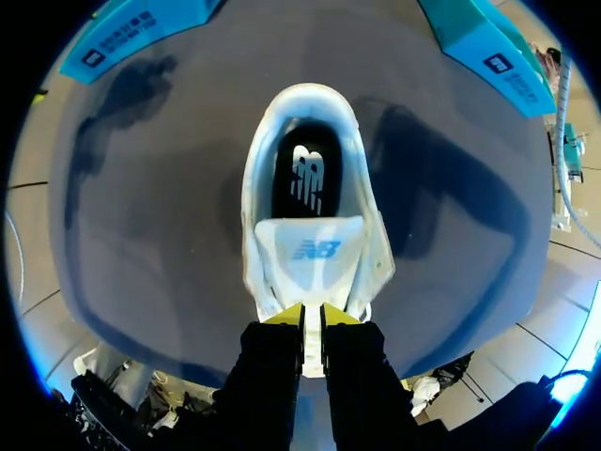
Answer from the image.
Of the spot at pixel <185, 349> and the spot at pixel <239, 178>, the shallower in depth is the spot at pixel <239, 178>.
From the lens, the spot at pixel <384, 244> is about 112 mm away.
The straight-line distance between the spot at pixel <375, 184> and the spot at pixel <384, 244> is 123 mm.
From the viewpoint of this photo, the spot at pixel <237, 196> is 202 mm away.
The picture puts the spot at pixel <225, 71> at a depth of 169 mm.
The camera is separated from the spot at pixel <375, 184> by 215 mm.
The depth of the spot at pixel <319, 70> is 183 mm.
